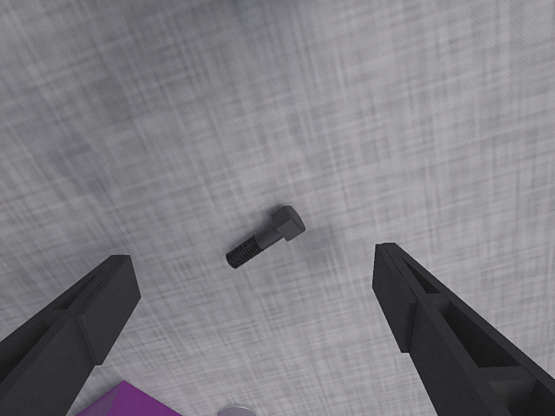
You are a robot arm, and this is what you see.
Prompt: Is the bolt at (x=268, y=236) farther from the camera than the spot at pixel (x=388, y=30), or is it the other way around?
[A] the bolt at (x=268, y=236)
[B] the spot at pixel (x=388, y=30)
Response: [A]

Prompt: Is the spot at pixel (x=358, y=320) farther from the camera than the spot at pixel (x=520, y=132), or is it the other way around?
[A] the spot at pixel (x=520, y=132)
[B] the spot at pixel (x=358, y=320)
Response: [B]

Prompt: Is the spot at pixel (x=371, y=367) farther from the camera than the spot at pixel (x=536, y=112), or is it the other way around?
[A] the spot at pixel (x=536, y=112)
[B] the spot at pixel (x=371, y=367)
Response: [B]

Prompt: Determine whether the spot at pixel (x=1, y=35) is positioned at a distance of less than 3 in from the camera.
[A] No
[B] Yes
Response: [A]

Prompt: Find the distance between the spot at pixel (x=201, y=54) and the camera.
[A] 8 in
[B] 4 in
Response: [B]

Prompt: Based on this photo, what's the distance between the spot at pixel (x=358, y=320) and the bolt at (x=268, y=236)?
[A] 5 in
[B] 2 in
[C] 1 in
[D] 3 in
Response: [D]

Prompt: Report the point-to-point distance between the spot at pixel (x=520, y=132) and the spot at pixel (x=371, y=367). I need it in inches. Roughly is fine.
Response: 5 in.

